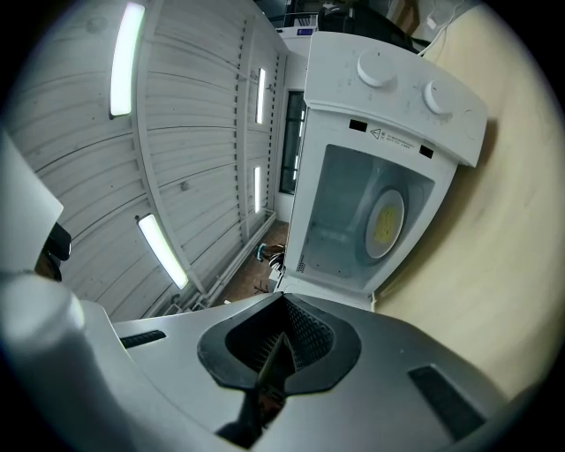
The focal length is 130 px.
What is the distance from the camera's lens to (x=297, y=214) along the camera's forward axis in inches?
8.35

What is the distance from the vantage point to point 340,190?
369 millimetres

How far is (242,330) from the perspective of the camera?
0.199 ft

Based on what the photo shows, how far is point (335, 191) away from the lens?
37.3 cm

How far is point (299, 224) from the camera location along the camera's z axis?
0.728 ft

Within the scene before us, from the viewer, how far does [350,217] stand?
1.311ft

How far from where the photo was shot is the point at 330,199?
1.279ft

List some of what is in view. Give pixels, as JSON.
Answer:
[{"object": "plate", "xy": [386, 220]}, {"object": "control panel", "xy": [397, 85]}]

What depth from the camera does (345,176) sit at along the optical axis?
13.56 inches
